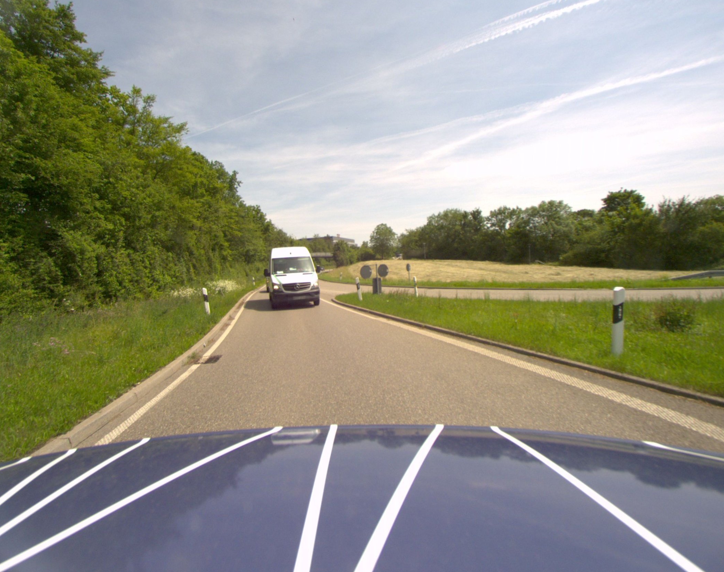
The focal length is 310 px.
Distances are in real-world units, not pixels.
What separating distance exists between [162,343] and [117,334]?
1852 mm

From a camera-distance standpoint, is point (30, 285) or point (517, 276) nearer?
point (30, 285)

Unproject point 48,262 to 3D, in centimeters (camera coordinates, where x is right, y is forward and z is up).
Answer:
(-1134, 1025, 85)

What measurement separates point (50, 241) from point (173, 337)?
888 cm

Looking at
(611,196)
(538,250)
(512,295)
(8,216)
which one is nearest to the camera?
(8,216)

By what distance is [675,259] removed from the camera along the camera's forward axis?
34.9 meters

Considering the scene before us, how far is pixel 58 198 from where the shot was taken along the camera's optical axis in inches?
427

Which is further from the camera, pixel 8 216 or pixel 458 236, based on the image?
pixel 458 236

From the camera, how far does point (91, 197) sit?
11.8 meters

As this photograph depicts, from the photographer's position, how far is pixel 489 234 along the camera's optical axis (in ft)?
204

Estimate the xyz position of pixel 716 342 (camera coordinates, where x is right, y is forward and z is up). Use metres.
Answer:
(5.85, 5.84, -0.91)

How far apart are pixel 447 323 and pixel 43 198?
47.7 feet

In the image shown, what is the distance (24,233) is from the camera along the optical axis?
9802 mm

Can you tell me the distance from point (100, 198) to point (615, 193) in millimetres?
75393

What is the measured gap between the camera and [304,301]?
11.6 meters

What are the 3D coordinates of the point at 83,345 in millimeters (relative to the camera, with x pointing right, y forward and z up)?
(-5683, 5943, -1206)

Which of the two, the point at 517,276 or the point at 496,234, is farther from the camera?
the point at 496,234

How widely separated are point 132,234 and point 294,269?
9024mm

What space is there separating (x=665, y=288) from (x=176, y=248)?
30437 millimetres

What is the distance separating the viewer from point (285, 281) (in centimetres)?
1199

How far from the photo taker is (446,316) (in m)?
8.94

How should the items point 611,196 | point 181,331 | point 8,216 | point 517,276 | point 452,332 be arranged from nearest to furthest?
point 452,332 < point 181,331 < point 8,216 < point 517,276 < point 611,196

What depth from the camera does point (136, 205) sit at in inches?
588
